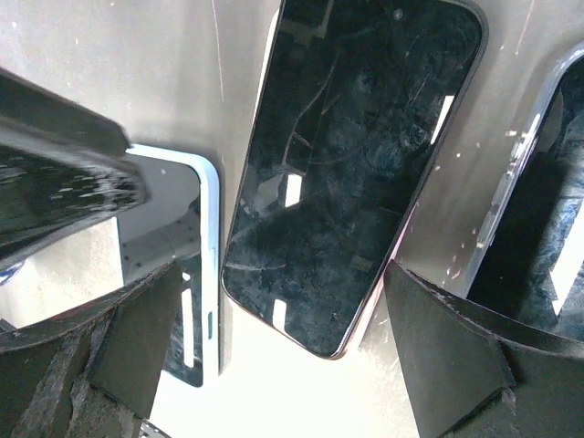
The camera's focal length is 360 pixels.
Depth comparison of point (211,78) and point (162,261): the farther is point (162,261).
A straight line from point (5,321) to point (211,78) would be 14.9 in long.
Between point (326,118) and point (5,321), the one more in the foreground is point (326,118).
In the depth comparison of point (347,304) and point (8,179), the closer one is point (8,179).
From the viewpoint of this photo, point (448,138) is 5.2 in away.
